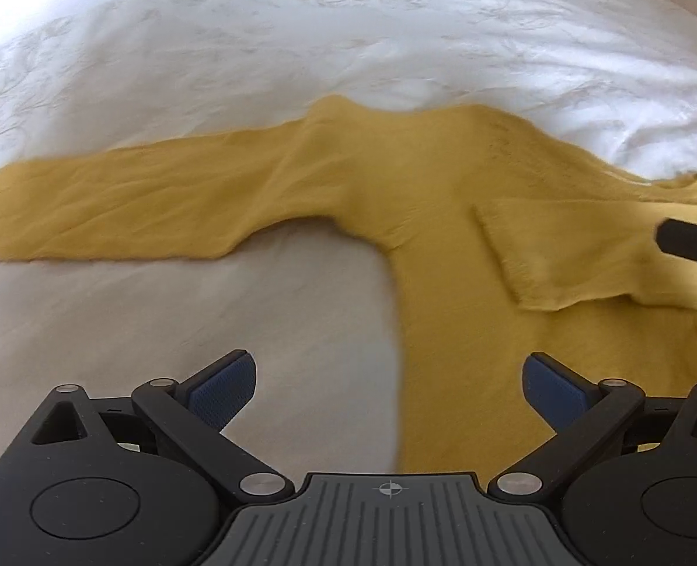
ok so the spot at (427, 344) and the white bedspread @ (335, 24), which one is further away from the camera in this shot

The white bedspread @ (335, 24)

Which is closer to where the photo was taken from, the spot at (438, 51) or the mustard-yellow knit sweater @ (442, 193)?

The mustard-yellow knit sweater @ (442, 193)

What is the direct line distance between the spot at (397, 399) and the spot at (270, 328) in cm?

About 6.7 centimeters

